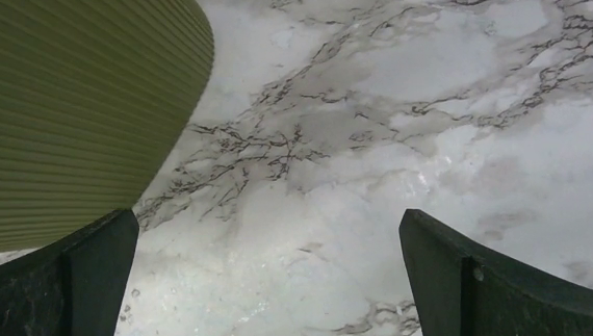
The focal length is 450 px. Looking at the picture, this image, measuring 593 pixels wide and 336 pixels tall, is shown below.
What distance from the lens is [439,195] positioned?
10.06 inches

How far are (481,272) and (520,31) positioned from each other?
0.210 meters

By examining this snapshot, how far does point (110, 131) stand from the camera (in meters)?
0.242

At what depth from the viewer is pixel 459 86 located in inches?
10.26

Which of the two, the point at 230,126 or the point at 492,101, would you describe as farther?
the point at 230,126

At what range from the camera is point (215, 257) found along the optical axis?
0.285 metres

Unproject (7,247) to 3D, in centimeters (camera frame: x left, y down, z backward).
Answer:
(15.3, 4.2, -23.4)

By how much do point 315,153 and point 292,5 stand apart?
100mm

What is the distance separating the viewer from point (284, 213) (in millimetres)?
278

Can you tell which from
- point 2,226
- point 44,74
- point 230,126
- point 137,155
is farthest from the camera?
point 230,126

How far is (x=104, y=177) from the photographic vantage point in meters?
0.258

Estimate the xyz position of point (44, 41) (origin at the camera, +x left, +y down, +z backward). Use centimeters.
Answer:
(10.2, -5.1, -17.7)

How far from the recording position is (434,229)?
0.121 metres

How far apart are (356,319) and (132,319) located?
0.484 ft

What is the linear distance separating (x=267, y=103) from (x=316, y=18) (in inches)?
2.49

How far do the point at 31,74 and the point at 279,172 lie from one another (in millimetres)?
147

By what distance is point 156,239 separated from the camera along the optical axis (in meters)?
0.298

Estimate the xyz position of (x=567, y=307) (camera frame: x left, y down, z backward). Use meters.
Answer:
(-0.042, 0.021, -0.070)

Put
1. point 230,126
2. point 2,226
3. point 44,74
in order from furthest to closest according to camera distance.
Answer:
point 230,126 → point 2,226 → point 44,74

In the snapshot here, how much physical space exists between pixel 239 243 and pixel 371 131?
0.351ft

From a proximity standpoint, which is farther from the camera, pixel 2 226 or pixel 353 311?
pixel 353 311

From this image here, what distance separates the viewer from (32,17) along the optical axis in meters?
0.168

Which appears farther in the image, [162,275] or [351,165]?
[162,275]
